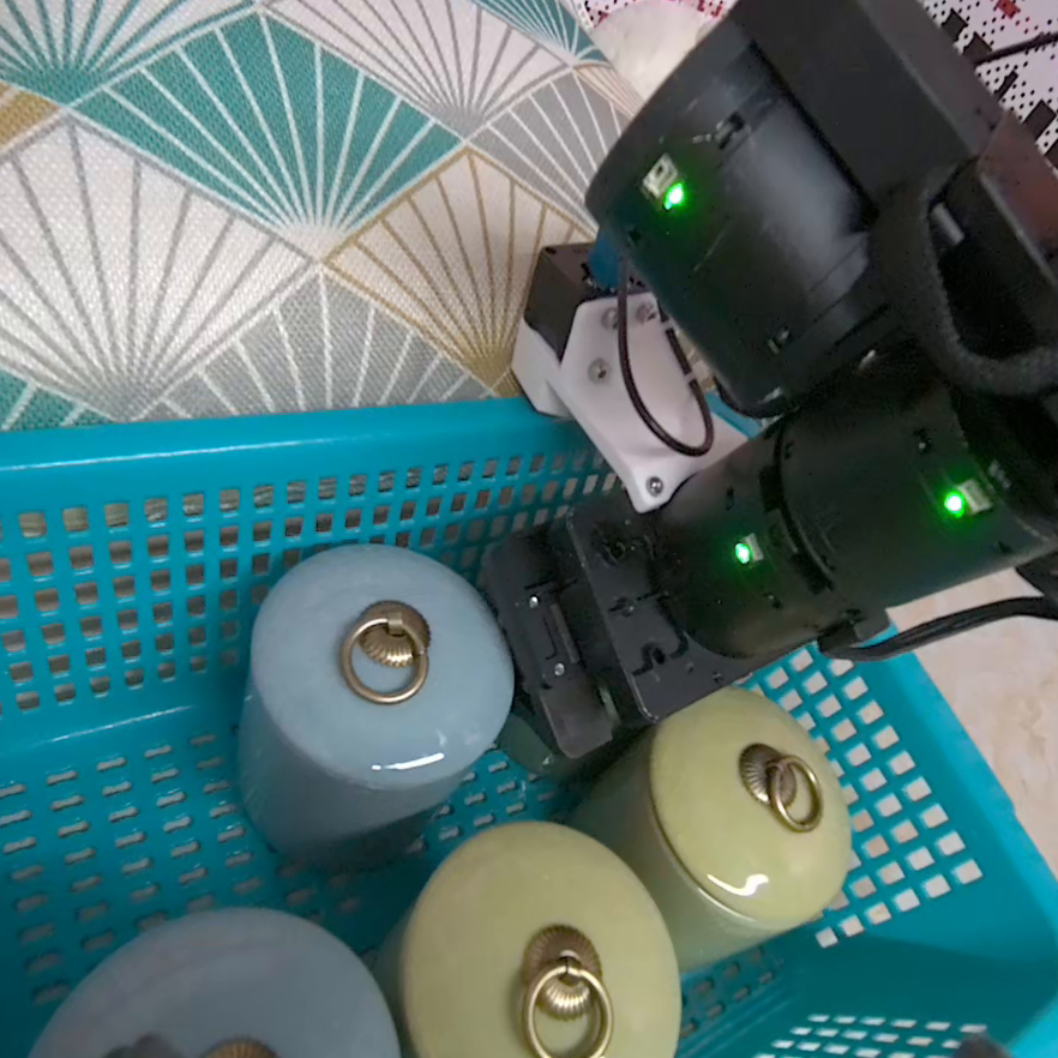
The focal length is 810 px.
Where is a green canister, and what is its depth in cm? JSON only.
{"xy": [523, 965], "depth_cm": 20.7}
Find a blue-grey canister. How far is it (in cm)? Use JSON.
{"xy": [379, 660], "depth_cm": 23.5}
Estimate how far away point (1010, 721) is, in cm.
49.1
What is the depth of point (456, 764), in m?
0.24
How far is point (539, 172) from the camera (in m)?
0.30
